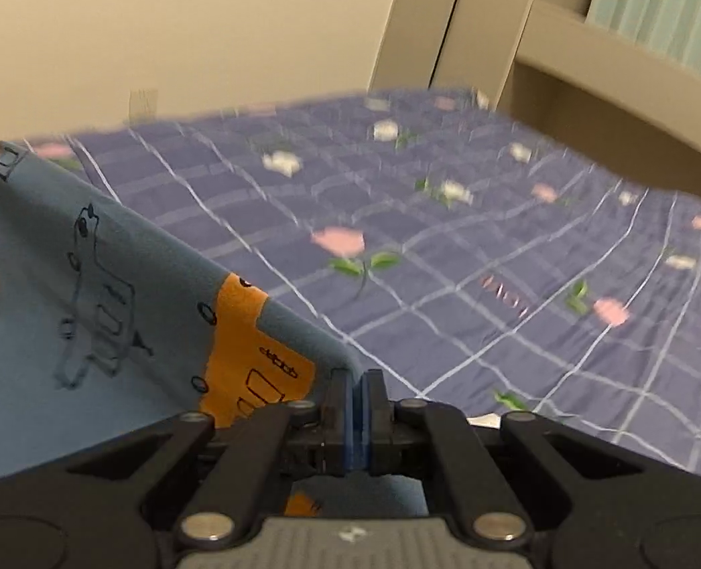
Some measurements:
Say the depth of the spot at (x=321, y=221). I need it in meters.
Maybe 0.48 metres.
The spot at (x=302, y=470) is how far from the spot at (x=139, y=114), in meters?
Approximately 1.42 metres.
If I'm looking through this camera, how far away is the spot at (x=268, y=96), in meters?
It's about 1.55 metres away.
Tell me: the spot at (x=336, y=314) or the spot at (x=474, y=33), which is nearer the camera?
The spot at (x=336, y=314) is closer.
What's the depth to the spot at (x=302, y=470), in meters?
About 0.09 metres.
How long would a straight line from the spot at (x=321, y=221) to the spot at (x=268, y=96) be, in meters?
approx 1.24 metres
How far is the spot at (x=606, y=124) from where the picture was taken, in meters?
The camera is 1.43 metres from the spot at (x=606, y=124).
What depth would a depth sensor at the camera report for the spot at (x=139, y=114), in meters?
Roughly 1.27 metres from the viewpoint.
